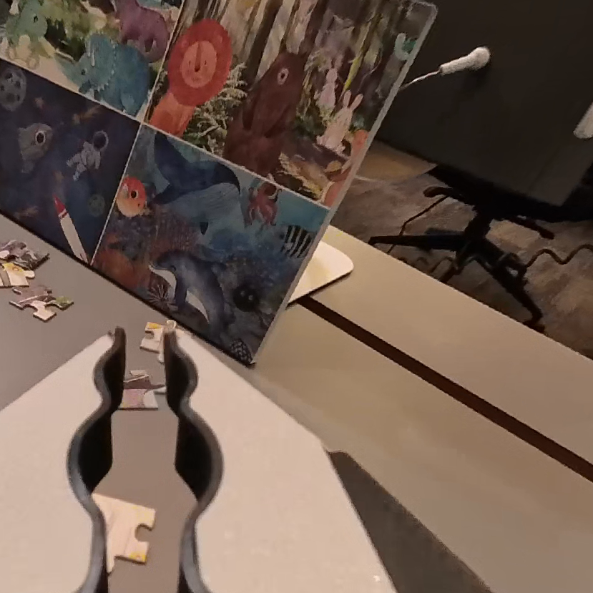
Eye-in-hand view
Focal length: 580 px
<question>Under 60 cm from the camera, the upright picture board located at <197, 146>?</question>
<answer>Yes</answer>
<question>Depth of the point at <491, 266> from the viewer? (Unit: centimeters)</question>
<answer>Approx. 236.4 cm</answer>
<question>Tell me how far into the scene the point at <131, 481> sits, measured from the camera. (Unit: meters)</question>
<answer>Approx. 0.275 m</answer>
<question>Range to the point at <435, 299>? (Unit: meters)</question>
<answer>Approx. 0.590 m</answer>
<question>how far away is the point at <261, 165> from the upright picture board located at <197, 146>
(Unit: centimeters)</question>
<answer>Approx. 5.0 cm</answer>
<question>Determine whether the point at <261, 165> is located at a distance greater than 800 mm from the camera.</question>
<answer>No</answer>
